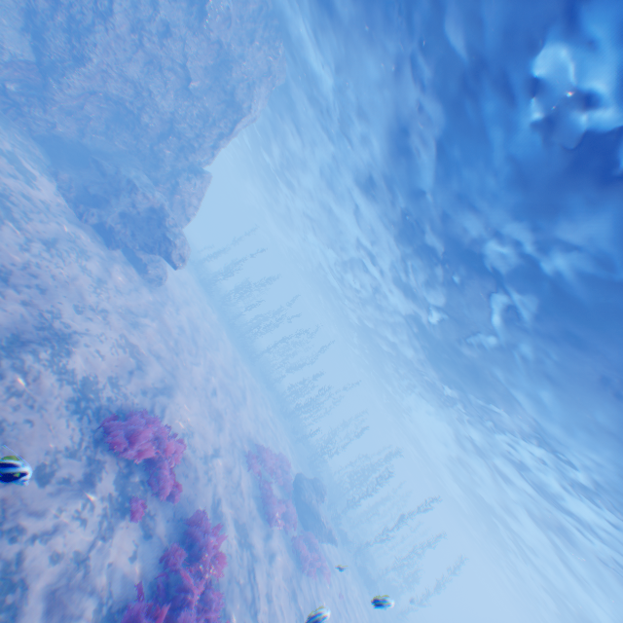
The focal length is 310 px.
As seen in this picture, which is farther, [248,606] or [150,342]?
[150,342]

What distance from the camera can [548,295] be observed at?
398 inches

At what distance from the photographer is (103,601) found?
518 cm

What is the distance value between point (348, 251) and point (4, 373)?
22.8m

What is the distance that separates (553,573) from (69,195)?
1614 inches

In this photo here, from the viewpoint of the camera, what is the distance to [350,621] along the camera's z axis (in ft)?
51.0

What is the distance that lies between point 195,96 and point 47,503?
17403 millimetres

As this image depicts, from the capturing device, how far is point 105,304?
10984 millimetres

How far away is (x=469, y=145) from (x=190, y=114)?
44.5ft

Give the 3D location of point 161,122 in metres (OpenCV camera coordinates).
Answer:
(-7.42, -9.35, 15.38)

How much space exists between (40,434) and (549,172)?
42.0 feet

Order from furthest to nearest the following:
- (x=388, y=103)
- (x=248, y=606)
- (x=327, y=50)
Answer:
(x=327, y=50) → (x=388, y=103) → (x=248, y=606)

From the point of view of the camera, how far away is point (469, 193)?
35.1ft

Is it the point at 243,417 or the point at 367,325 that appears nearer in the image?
the point at 243,417

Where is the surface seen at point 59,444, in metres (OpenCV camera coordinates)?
(-4.94, 2.61, 6.12)

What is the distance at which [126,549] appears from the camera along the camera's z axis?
6129 millimetres

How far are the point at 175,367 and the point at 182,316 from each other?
6.02 metres

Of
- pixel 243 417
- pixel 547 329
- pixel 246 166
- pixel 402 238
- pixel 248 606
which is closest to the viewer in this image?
pixel 248 606

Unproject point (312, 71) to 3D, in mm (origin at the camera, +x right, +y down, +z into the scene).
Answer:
(72, -11868, 15406)

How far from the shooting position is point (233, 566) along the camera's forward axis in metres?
9.09

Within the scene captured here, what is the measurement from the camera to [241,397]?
2083cm

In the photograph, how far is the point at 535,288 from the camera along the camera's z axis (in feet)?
34.2
